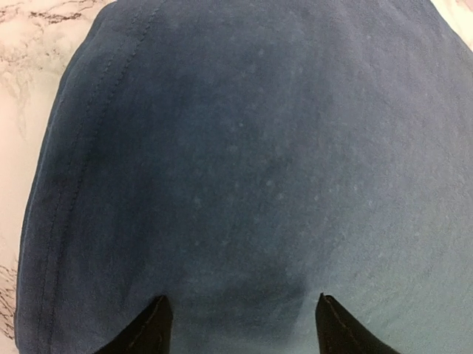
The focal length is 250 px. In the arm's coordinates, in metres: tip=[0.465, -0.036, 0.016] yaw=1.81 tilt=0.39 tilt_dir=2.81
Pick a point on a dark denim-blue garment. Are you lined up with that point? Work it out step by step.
Dark denim-blue garment: pixel (250, 156)
Going straight down, the gripper lands at: (239, 301)
Gap right in the image ≈ 0.006 m
Gap up in the image ≈ 0.061 m
Image right, in the arm's axes = (cos(yaw), sin(yaw)) = (cos(1.81), sin(1.81)) = (-0.237, 0.972)
Image up, in the arm's axes = (-sin(yaw), cos(yaw)) = (-0.972, -0.237)
Move = gap right × image right + gap up × image up = 0.006 × (-0.237, 0.972) + 0.061 × (-0.972, -0.237) = (-0.061, -0.009) m
Goal = tip + move = (0.465, -0.036) + (-0.061, -0.009) = (0.404, -0.045) m
Length of the move = √((-0.061)² + (-0.009)²) = 0.062 m
Lined up (within 0.02 m)? 0.062 ≥ 0.02, so no
